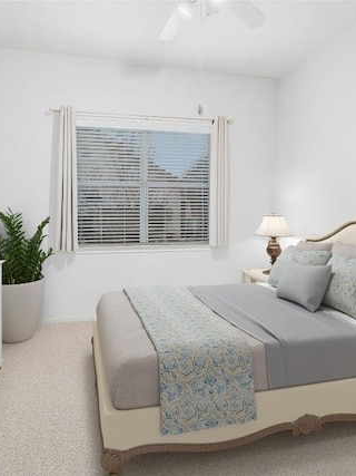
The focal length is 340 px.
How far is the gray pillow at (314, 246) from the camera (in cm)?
304.9
